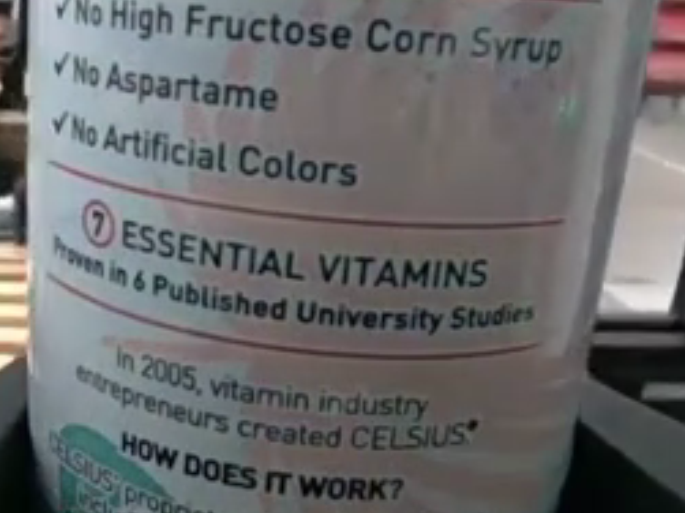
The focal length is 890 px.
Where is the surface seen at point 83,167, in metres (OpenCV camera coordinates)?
(-0.021, -0.007, 0.070)

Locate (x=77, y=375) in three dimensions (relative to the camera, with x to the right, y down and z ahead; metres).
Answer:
(-0.023, 0.010, 0.074)

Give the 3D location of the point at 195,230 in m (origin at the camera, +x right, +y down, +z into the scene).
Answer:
(-0.011, -0.002, 0.066)

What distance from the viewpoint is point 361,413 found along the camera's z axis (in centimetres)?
7.0

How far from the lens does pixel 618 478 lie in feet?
0.271

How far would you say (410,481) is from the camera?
2.87 inches

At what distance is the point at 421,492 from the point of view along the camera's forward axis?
7.4cm

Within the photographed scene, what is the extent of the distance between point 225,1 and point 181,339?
2.6 cm

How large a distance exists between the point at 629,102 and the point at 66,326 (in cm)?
5.0

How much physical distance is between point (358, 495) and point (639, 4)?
1.74 inches

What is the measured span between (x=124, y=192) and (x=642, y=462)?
5.0cm

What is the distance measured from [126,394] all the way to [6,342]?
0.322m

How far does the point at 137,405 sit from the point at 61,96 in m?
0.026

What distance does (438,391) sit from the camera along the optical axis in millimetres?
72

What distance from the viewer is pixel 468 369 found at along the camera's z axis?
0.237 ft

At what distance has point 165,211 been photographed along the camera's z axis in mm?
67

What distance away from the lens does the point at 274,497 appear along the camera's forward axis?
71mm

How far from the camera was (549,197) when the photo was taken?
0.072 m
